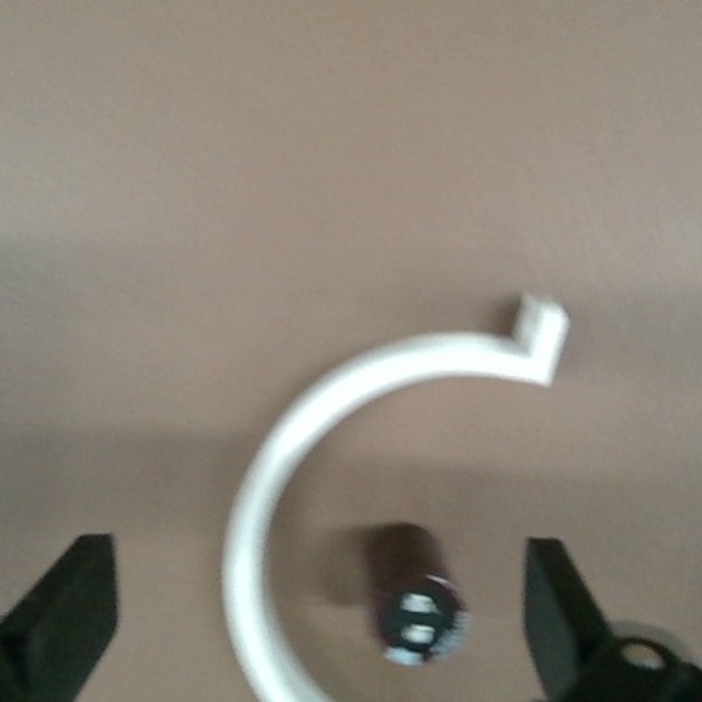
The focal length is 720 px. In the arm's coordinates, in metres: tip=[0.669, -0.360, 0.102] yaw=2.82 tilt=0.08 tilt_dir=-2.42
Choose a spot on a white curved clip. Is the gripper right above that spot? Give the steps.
White curved clip: at (253, 509)
Where the gripper would land: (326, 482)
Offset right in the image ≈ -0.024 m
Offset up in the image ≈ -0.004 m
Image right, in the arm's axes = (cos(yaw), sin(yaw)) = (cos(2.82), sin(2.82)) = (-0.949, 0.316)
Image up, in the arm's axes = (-sin(yaw), cos(yaw)) = (-0.316, -0.949)
Move = offset right × image right + offset up × image up = -0.024 × (-0.949, 0.316) + (-0.004) × (-0.316, -0.949) = (0.024, -0.004) m
Target = tip + move = (0.669, -0.360) + (0.024, -0.004) = (0.693, -0.364) m
Distance to move = √(0.024² + (-0.004)²) = 0.024 m
Lined up (within 0.02 m)? 0.024 ≥ 0.02, so no
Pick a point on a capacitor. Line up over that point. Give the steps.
Capacitor: at (415, 596)
Where the gripper would land: (326, 482)
Offset right in the image ≈ 0.027 m
Offset up in the image ≈ -0.023 m
Image right, in the arm's axes = (cos(yaw), sin(yaw)) = (cos(2.82), sin(2.82)) = (-0.949, 0.316)
Image up, in the arm's axes = (-sin(yaw), cos(yaw)) = (-0.316, -0.949)
Move = offset right × image right + offset up × image up = 0.027 × (-0.949, 0.316) + (-0.023) × (-0.316, -0.949) = (-0.018, 0.030) m
Target = tip + move = (0.669, -0.360) + (-0.018, 0.030) = (0.651, -0.330) m
Distance to move = √((-0.018)² + 0.030²) = 0.035 m
Lined up already (within 0.02 m)? 0.035 ≥ 0.02, so no
